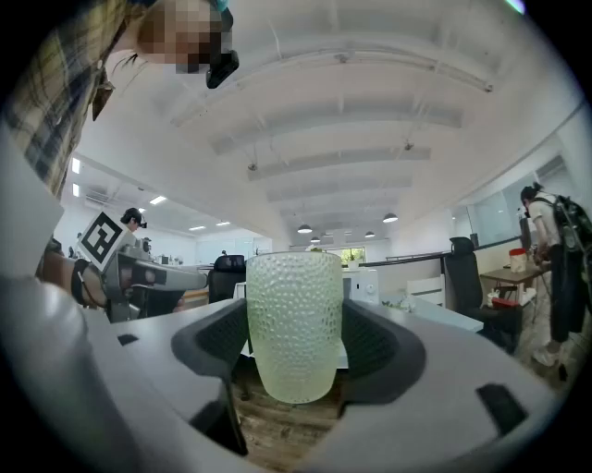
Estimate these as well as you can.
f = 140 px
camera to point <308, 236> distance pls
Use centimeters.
Maybe 691.3 centimeters.
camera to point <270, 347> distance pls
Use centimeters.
Maybe 7.4 centimeters.
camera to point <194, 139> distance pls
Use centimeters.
Maybe 214.9 centimeters.
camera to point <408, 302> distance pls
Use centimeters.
Maybe 54.3 centimeters.
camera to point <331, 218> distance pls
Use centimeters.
Maybe 598.8 centimeters.
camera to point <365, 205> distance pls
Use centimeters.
Maybe 501.2 centimeters.
